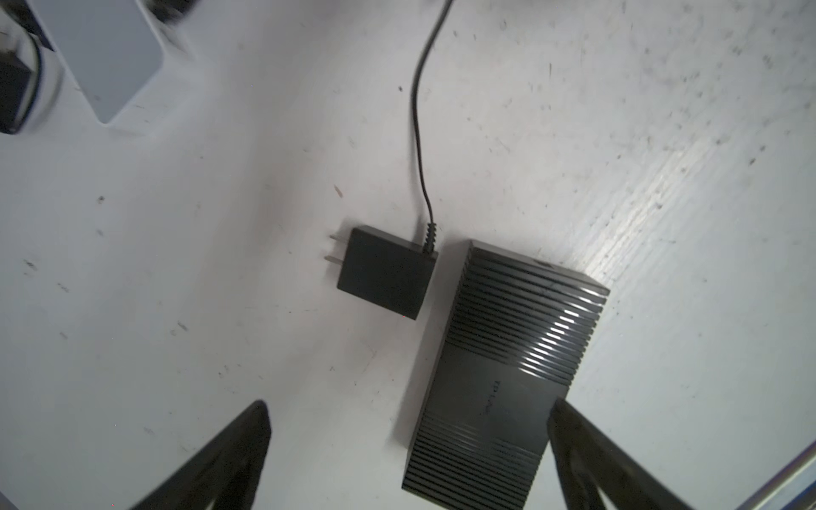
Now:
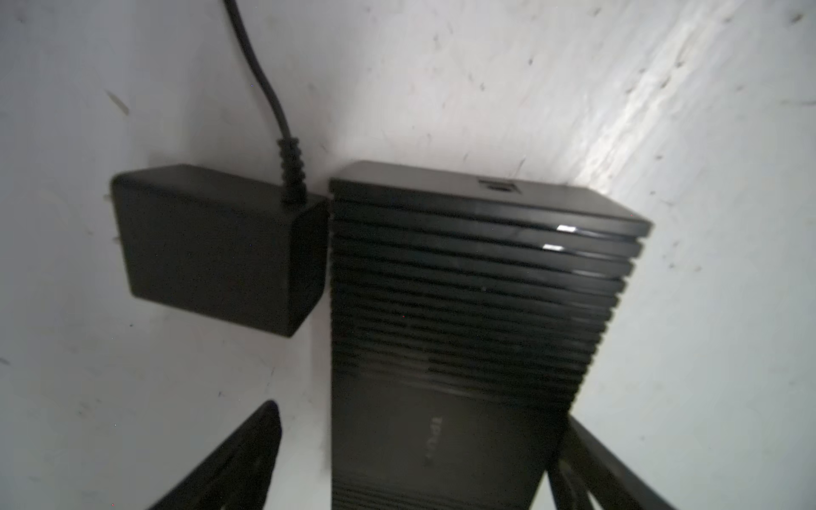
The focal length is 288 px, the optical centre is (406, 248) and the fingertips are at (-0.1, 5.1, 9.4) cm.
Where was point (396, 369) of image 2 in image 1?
[480, 345]
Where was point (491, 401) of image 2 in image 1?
[528, 373]
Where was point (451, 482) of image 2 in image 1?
[497, 426]
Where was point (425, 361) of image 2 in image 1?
[497, 343]
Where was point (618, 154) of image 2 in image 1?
[587, 252]
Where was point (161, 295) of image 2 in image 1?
[350, 288]
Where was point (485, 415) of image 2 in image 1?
[523, 382]
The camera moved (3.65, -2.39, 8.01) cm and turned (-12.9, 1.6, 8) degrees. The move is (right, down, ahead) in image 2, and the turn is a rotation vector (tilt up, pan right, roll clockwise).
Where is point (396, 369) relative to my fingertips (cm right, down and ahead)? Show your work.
Same point in image 1: (480, 345)
Lens distortion: small
With the camera's turn undone = (480, 345) rotated by (12.9, -1.6, -8) degrees = (476, 267)
Shift in y = 267 - 369 = -102 px
Pixels from centre = 267 - 248 = 19 px
Depth = (focal length * move down - pixels from centre * move ahead) / shift = (288 * (-2.39) - 19 * 8.01) / (-102) = (-688.32 - 152.19) / (-102) = -840.51 / (-102) = 8.2 cm
Right of the camera ~ -0.3 cm
Down from the camera ~ 3.2 cm
Offset = (right, down, depth) - fingertips = (-0.3, 3.2, 8.2) - (-0.1, 5.1, 9.4) = (-0.2, -1.9, -1.2) cm
Is that point where the fingertips would close? no
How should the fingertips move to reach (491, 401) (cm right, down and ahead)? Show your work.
Same point in image 1: (528, 373)
Lens distortion: small
With the camera's turn undone = (528, 373) rotated by (12.9, -1.6, -8) degrees = (522, 285)
Shift in y = 285 - 401 = -116 px
Pixels from centre = 285 - 248 = 37 px
Depth = (focal length * move down - pixels from centre * move ahead) / shift = (288 * (-2.39) - 37 * 8.01) / (-116) = (-688.32 - 296.37) / (-116) = -984.69 / (-116) = 8.5 cm
Right of the camera ~ 2.5 cm
Down from the camera ~ 4.2 cm
Offset = (right, down, depth) - fingertips = (2.5, 4.2, 8.5) - (-0.1, 5.1, 9.4) = (2.6, -0.9, -0.9) cm
Is that point where the fingertips would close? maybe
